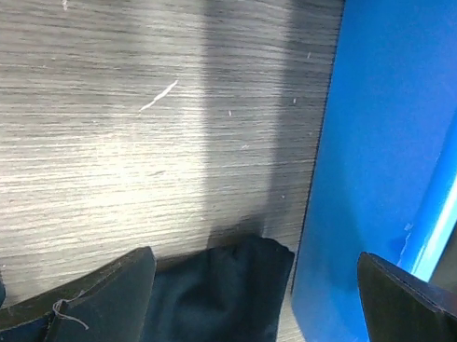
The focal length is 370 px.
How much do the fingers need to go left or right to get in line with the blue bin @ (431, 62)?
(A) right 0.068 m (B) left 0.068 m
A
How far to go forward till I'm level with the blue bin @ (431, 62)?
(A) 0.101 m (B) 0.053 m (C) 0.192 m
B
